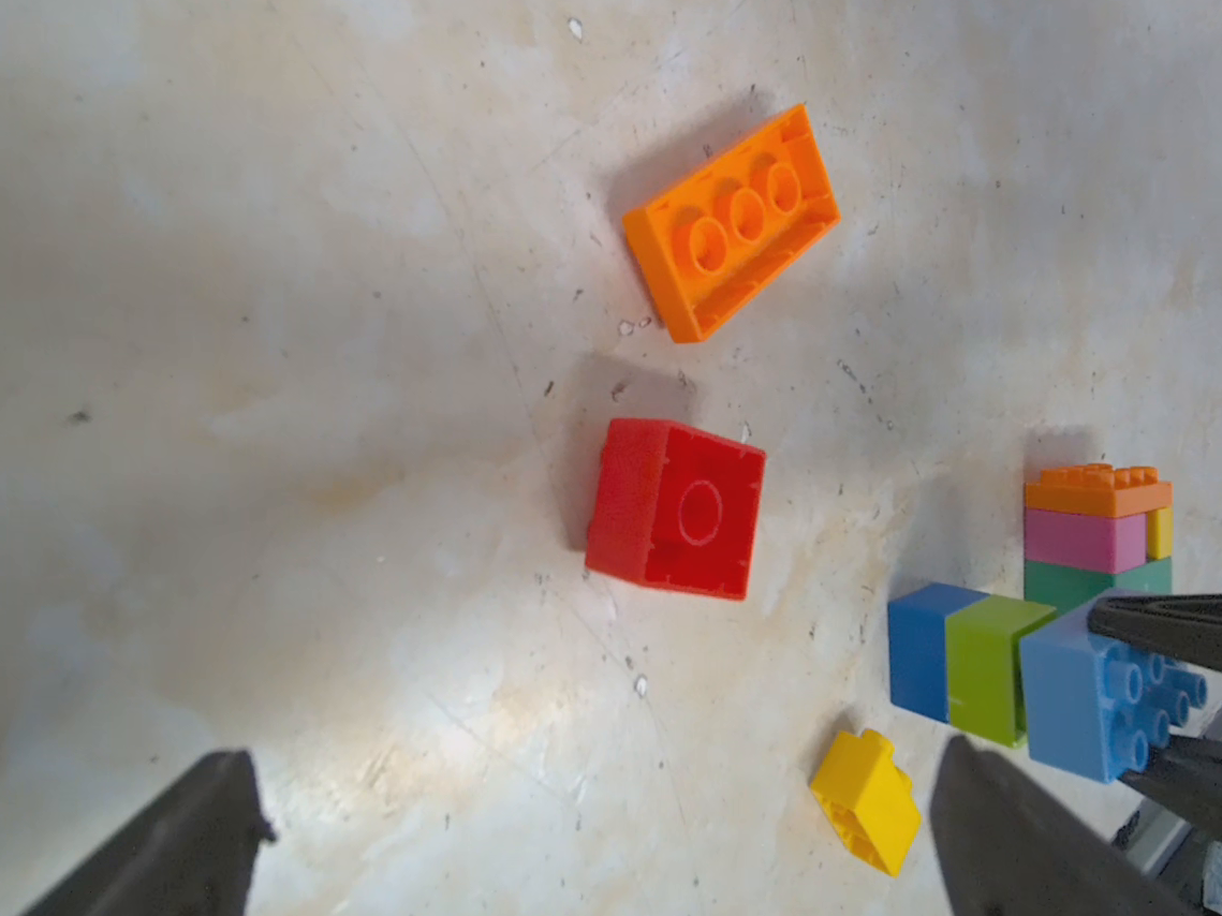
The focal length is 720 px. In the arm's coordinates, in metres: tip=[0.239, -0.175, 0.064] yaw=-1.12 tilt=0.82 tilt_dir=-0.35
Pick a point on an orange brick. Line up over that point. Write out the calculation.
Orange brick: at (738, 222)
Going straight down, the gripper lands at: (413, 664)
Error right in the image ≈ 0.081 m
Error up in the image ≈ 0.089 m
Image right, in the arm's axes = (cos(yaw), sin(yaw)) = (cos(-1.12), sin(-1.12)) = (0.436, -0.900)
Image up, in the arm's axes = (-sin(yaw), cos(yaw)) = (0.900, 0.436)
Move = error right · image right + error up · image up = 0.081 · (0.436, -0.900) + 0.089 · (0.900, 0.436) = (0.115, -0.034) m
Target = tip + move = (0.239, -0.175) + (0.115, -0.034) = (0.354, -0.209) m
Length of the move = √(0.115² + (-0.034)²) = 0.120 m
Lined up to begin with (within 0.02 m)? 0.120 ≥ 0.02, so no
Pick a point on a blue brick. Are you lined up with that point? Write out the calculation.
Blue brick: at (1109, 695)
Going straight down, the gripper lands at: (413, 664)
Error right in the image ≈ 0.165 m
Error up in the image ≈ -0.024 m
Image right, in the arm's axes = (cos(yaw), sin(yaw)) = (cos(-1.12), sin(-1.12)) = (0.436, -0.900)
Image up, in the arm's axes = (-sin(yaw), cos(yaw)) = (0.900, 0.436)
Move = error right · image right + error up · image up = 0.165 · (0.436, -0.900) + (-0.024) · (0.900, 0.436) = (0.050, -0.159) m
Target = tip + move = (0.239, -0.175) + (0.050, -0.159) = (0.289, -0.334) m
Length of the move = √(0.050² + (-0.159)²) = 0.167 m
Lined up (within 0.02 m)? 0.167 ≥ 0.02, so no
